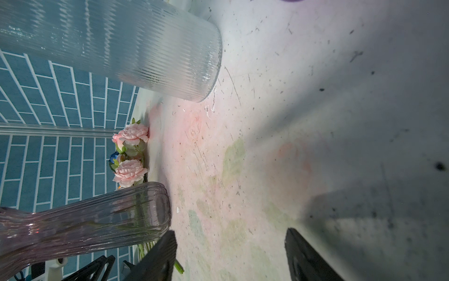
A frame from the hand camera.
- the pink rose seen at (130, 172) distance from fingertips: 38.9 cm
- the vase seen at (124, 218) left-right relation to gripper: left
- the vase seen at (124, 218) forward separation from the jaw tips along the gripper's axis: 12.6 cm
